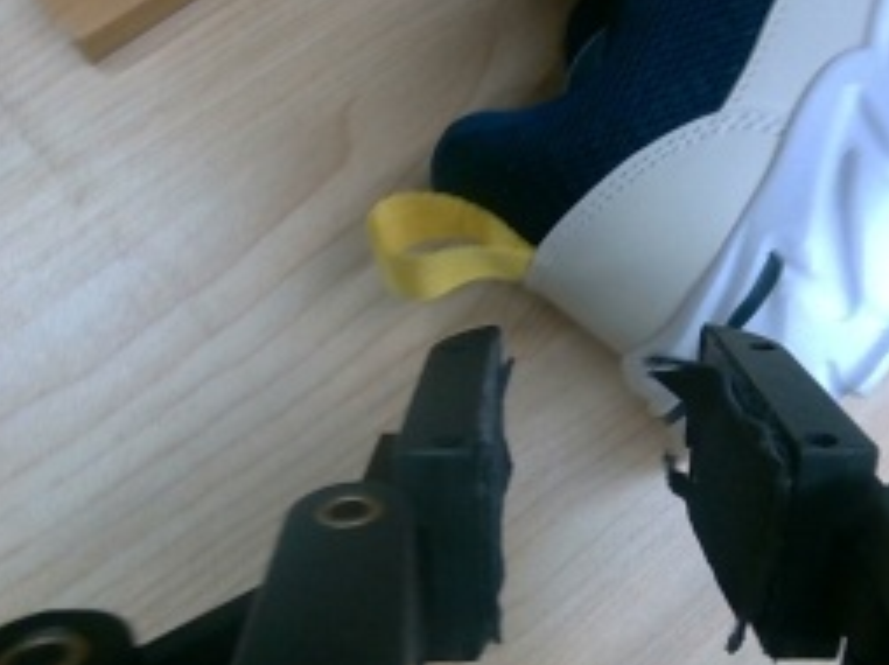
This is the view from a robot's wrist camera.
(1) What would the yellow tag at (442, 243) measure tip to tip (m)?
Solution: 0.030 m
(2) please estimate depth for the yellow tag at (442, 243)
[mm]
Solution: 169 mm
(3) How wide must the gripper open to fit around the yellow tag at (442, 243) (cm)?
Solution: 2.1 cm
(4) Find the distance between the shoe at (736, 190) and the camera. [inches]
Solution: 5.8 in
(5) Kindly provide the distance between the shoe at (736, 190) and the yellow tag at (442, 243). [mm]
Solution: 64 mm
